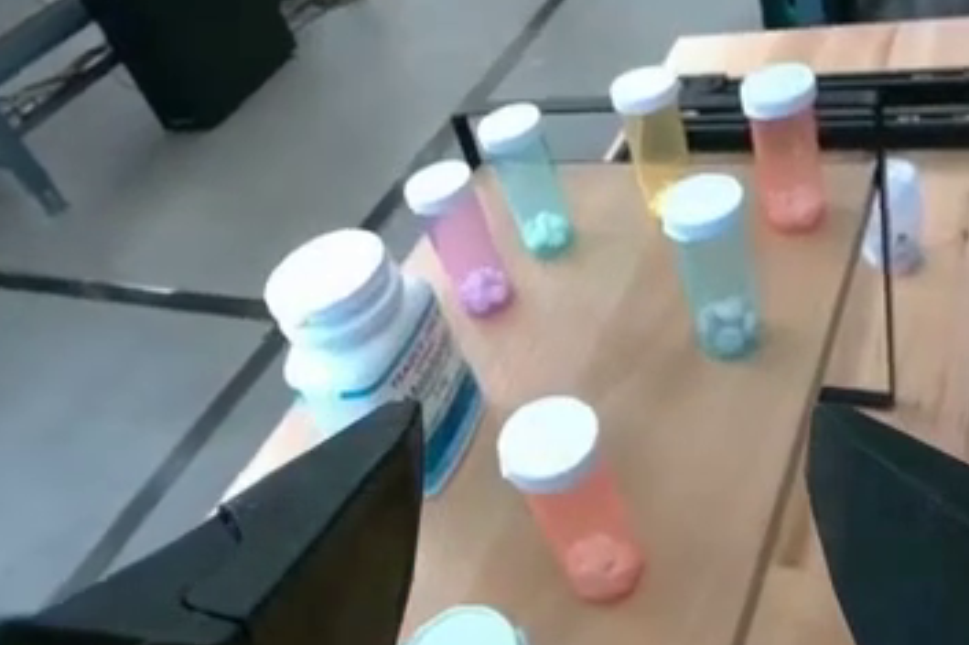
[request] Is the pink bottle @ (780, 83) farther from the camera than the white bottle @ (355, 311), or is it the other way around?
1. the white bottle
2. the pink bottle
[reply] 2.
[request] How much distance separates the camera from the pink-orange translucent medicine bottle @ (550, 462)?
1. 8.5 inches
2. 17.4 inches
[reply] 1.
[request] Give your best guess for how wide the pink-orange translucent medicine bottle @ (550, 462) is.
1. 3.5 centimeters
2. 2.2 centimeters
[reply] 2.
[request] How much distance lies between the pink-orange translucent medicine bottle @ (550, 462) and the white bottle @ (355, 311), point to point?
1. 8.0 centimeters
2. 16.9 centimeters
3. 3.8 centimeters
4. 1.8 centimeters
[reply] 1.
